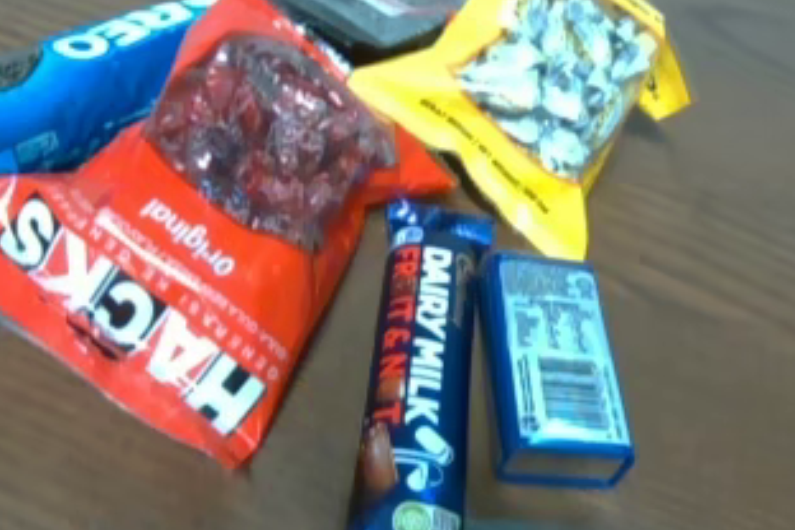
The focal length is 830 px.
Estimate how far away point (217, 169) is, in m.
0.250
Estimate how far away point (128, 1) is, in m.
0.372
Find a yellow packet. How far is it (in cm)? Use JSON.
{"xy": [515, 95], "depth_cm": 31.0}
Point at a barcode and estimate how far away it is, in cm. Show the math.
Pixel: (574, 380)
Edge pixels: (541, 394), (605, 394)
Apparent size = 605 − 541 = 64 px
Actual size ≈ 2.0 cm
Distance = focal length × actual size / apparent size = 830 × 2.0 / 64 = 25.9 cm
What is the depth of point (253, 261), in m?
0.245
